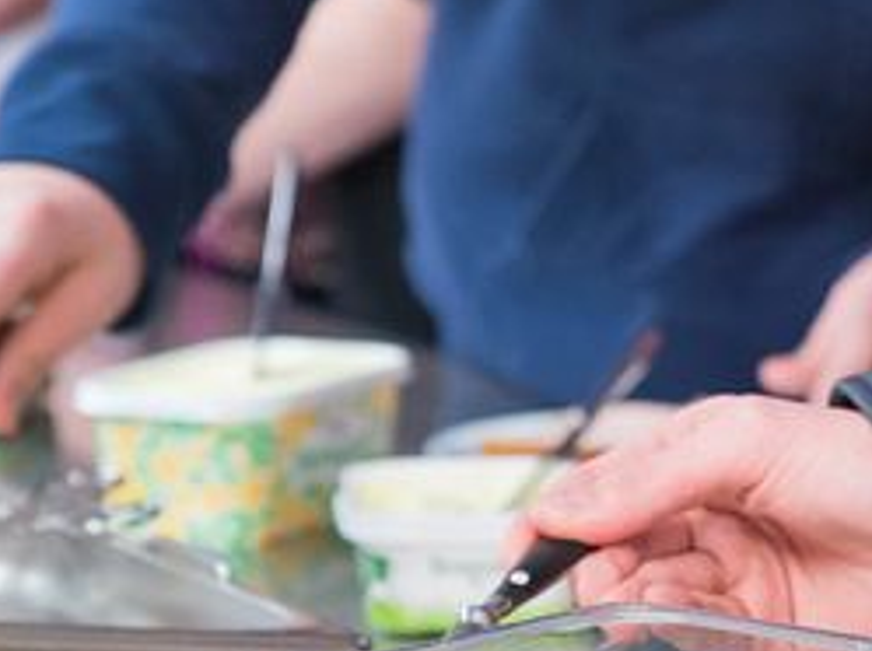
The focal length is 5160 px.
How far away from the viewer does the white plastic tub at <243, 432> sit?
2067 millimeters
